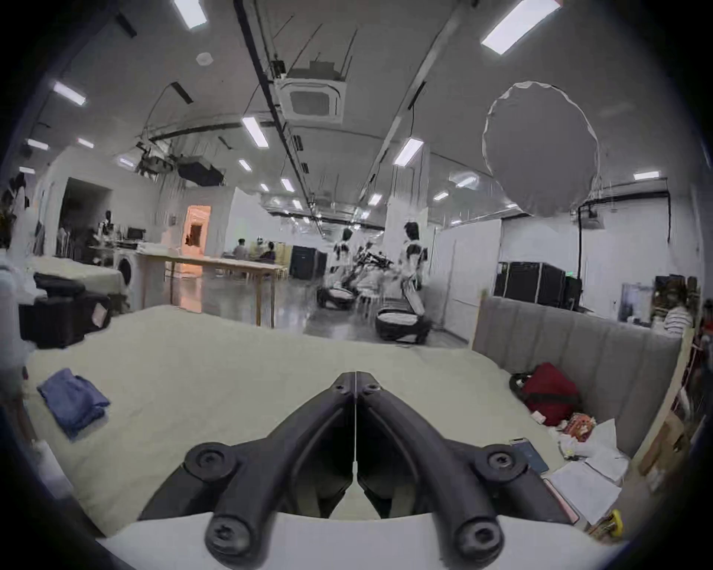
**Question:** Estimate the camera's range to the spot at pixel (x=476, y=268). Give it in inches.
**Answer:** In this image, the depth of the spot at pixel (x=476, y=268) is roughly 106.6in.

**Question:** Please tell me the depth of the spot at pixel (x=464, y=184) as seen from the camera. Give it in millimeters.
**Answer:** In this image, the depth of the spot at pixel (x=464, y=184) is roughly 6658mm.

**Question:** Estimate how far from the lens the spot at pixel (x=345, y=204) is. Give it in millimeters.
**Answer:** The camera sees the spot at pixel (x=345, y=204) at a depth of 8767mm.

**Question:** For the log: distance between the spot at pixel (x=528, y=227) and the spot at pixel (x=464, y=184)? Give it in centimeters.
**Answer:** The segment joining the spot at pixel (x=528, y=227) and the spot at pixel (x=464, y=184) has a length of 287.3cm.

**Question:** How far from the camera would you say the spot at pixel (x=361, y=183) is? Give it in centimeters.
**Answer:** In camera coordinates, the spot at pixel (x=361, y=183) has a depth of 800.8cm.

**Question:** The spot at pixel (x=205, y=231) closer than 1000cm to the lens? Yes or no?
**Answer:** yes

